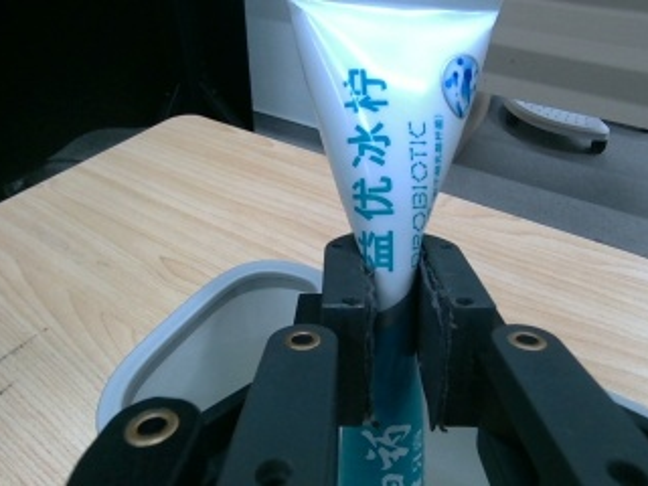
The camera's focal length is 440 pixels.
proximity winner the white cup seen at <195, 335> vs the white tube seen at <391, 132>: the white tube
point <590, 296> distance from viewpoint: 0.284 m
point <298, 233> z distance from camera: 0.335 m
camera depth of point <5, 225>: 0.347 m
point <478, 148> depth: 1.598 m
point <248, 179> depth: 0.393 m
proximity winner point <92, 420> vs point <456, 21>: point <456, 21>
